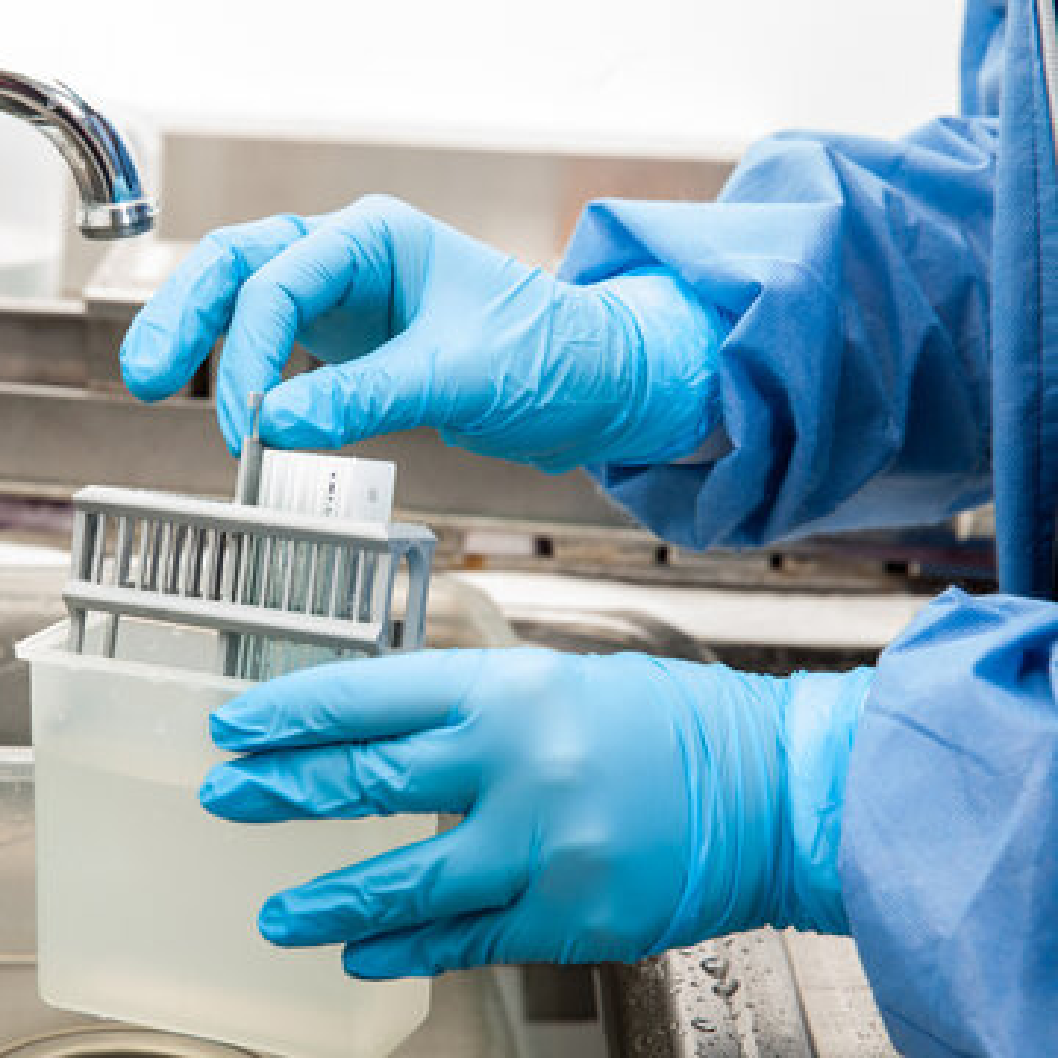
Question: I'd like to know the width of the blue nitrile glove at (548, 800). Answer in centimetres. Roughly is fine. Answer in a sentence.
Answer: A grasp on the blue nitrile glove at (548, 800) requires a jaw opening of about 9 centimetres.

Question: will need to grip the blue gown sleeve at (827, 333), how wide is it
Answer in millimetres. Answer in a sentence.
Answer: The estimated width of the blue gown sleeve at (827, 333) is 163 millimetres.

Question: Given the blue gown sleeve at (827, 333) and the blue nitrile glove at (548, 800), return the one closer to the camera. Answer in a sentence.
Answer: For the blue gown sleeve at (827, 333) versus the blue nitrile glove at (548, 800), closer to the camera is the blue nitrile glove.

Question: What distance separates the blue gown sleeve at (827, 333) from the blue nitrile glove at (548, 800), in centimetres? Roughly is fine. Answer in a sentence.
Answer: The direct distance between the blue gown sleeve at (827, 333) and the blue nitrile glove at (548, 800) works out to 27 centimetres.

